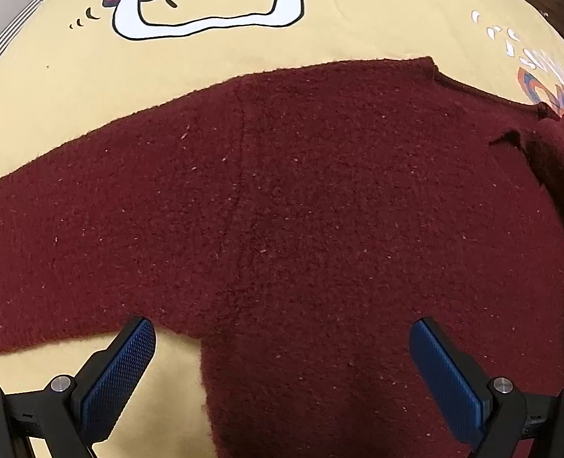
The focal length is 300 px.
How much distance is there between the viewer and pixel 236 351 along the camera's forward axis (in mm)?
151

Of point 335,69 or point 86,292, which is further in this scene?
point 335,69

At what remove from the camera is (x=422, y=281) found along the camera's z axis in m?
0.167

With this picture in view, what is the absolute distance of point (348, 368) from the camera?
0.492ft

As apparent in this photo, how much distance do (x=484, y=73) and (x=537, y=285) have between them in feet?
0.912

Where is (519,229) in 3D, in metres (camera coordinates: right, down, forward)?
(0.185, 0.000, 0.182)

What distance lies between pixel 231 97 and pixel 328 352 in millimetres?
182

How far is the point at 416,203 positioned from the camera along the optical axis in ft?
0.605

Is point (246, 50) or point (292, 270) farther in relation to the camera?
point (246, 50)

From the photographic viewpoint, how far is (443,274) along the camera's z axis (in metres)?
0.169

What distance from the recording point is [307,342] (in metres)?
0.154

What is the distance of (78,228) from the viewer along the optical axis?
16.9 cm

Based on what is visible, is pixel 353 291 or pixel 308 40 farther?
pixel 308 40

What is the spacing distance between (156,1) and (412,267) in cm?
47.3

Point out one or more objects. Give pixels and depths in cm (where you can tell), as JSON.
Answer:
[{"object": "dark red knitted sweater", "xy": [279, 194], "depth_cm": 18.0}, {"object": "yellow bed cover", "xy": [33, 96]}]

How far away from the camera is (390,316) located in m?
0.160

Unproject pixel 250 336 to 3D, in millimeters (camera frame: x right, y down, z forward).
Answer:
(-17, 57, 153)

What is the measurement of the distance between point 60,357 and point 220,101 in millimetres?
216
